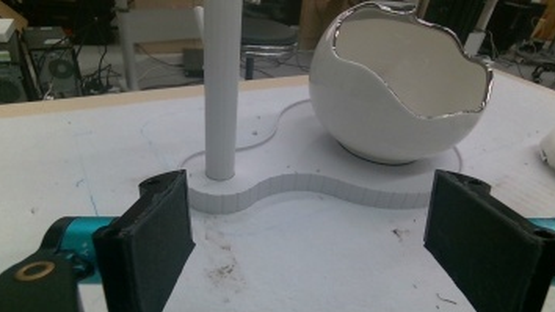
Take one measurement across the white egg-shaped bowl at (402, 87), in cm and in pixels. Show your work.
Actual size ≈ 12.6 cm
Opposite edges: (322, 36), (465, 136)
Size in the image = sqrt((465 - 322)^2 + (136 - 36)^2) = 174 px
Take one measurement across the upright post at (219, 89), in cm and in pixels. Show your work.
Actual size ≈ 1.9 cm
Opposite edges: (204, 89), (237, 90)
Size in the image = sqrt((237 - 204)^2 + (90 - 89)^2) = 33 px
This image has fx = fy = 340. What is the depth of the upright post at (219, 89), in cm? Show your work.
Distance = focal length * actual size / size in the image = 340 * 1.9 / 33 = 19.6 cm
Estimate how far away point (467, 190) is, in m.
0.09
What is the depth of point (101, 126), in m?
0.29
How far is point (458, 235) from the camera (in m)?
0.09
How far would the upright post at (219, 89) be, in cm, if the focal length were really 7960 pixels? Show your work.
Distance = focal length * actual size / size in the image = 7960 * 1.9 / 33 = 458.3 cm
